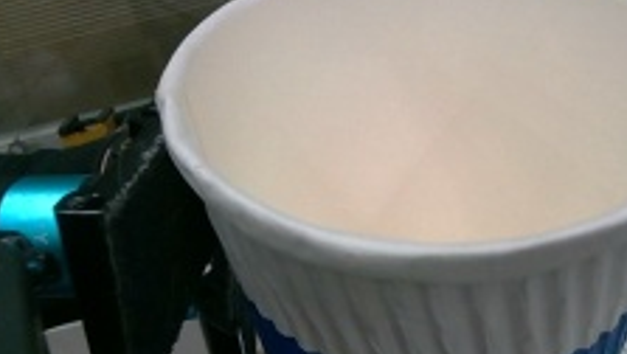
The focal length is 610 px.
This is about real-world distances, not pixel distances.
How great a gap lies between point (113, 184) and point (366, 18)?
2.04 inches

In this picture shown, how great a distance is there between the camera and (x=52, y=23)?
96.00 inches

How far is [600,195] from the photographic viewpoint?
94mm

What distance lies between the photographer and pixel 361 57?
10.4 centimetres

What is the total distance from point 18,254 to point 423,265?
0.045 meters

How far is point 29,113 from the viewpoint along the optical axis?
8.435 ft

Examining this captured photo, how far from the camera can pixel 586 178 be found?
9.6cm

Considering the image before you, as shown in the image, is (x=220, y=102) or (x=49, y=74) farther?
(x=49, y=74)

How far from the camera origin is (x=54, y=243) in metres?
0.080

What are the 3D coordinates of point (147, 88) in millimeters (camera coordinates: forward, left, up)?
(2627, 684, 372)

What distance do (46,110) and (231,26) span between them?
271.5 centimetres

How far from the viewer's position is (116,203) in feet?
0.242

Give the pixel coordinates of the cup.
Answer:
(442, 175)

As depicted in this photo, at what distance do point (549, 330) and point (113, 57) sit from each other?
265.7 centimetres

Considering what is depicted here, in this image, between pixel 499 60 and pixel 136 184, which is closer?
pixel 136 184

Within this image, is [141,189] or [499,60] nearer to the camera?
[141,189]

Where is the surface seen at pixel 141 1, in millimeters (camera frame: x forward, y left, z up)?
(2469, 668, 694)

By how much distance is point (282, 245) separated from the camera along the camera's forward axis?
0.062m
